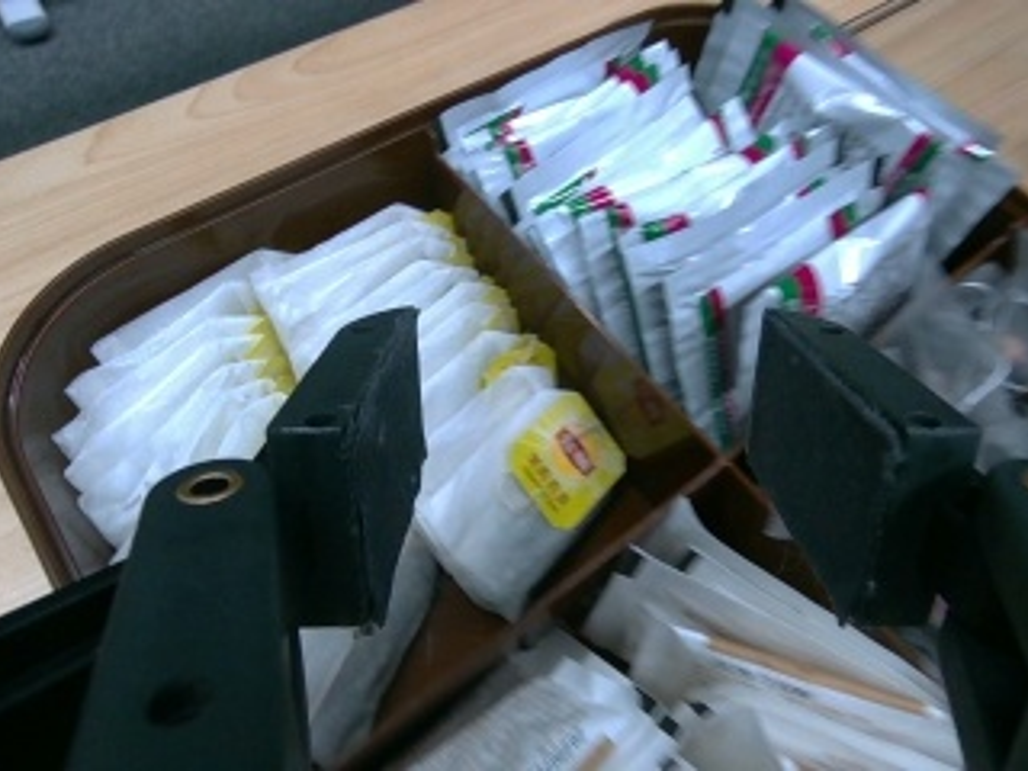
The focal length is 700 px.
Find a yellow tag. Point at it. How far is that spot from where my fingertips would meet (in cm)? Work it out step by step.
Where the fingertips would meet: at (602, 398), depth ≈ 11.2 cm
Yellow tag: at (567, 457), depth ≈ 18.9 cm
Ahead = object depth − fingertip depth = 18.9 − 11.2 = 7.7 cm
Right of the fingertips ≈ -0.3 cm
Down from the fingertips ≈ 1.7 cm
Distance = √(ahead² + right² + down²) = √(7.7² + (-0.3)² + 1.7²) = 7.9 cm
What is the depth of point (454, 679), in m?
0.137
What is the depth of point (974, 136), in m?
0.191
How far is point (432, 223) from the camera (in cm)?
20.7
